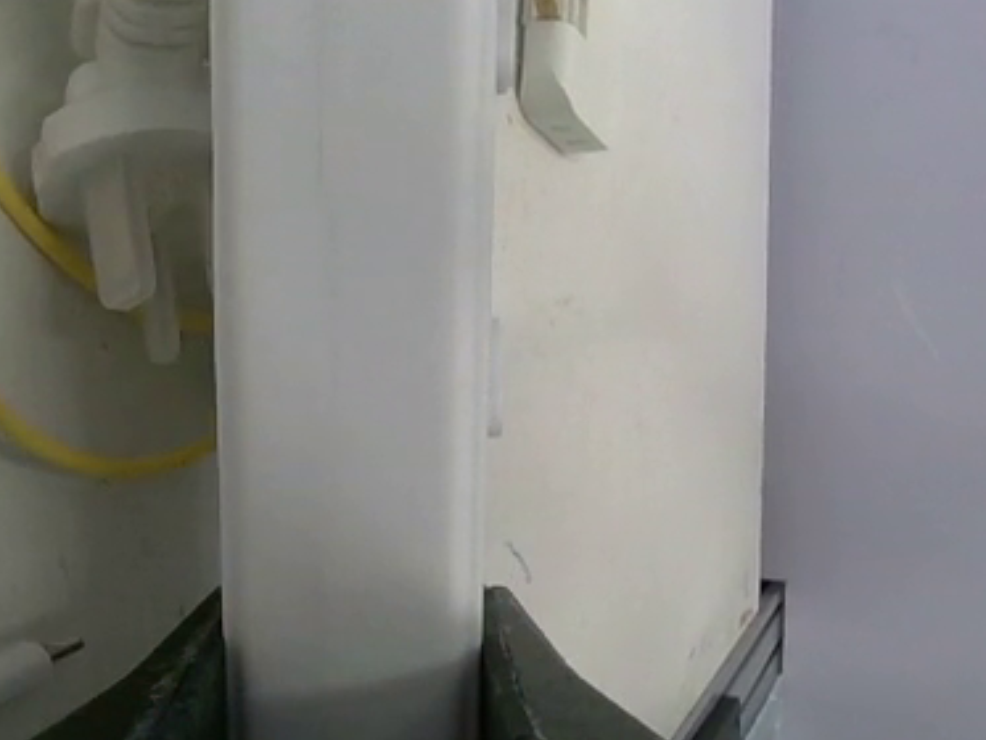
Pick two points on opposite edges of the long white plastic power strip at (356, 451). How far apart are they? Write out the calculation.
Real size ≈ 2.9 cm
Opposite edges: (220, 451), (482, 451)
Size in pixels = 482 - 220 = 262 px
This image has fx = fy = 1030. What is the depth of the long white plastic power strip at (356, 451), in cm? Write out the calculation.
Distance from the camera = focal length · real size / size in pixels = 1030 · 2.9 / 262 = 11.4 cm
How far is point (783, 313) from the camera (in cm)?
74.8
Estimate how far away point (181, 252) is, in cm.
16.0
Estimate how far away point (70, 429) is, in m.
0.158
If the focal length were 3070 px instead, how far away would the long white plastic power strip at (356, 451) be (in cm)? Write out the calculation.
Distance from the camera = focal length · real size / size in pixels = 3070 · 2.9 / 262 = 34.0 cm
